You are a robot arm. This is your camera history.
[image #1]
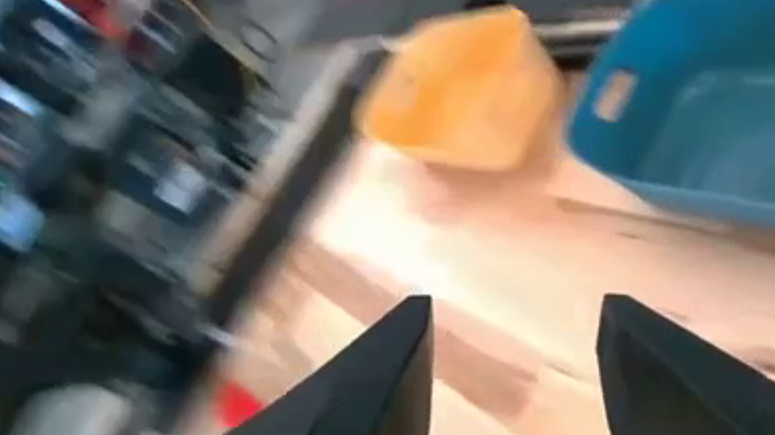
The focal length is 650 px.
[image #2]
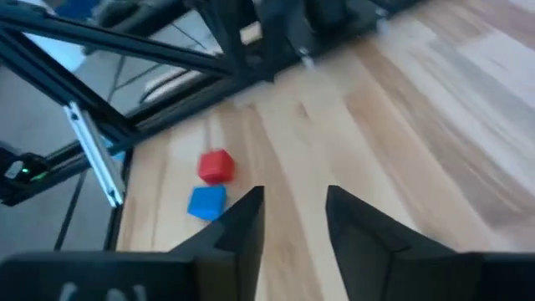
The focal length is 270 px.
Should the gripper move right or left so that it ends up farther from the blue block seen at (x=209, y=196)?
Right

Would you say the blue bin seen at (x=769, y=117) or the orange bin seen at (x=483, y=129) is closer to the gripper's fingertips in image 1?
The blue bin

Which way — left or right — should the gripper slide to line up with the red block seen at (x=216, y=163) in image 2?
Left

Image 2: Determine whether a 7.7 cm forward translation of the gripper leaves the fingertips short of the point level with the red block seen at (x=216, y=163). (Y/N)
Y

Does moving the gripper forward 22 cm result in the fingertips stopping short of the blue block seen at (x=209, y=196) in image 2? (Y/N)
N

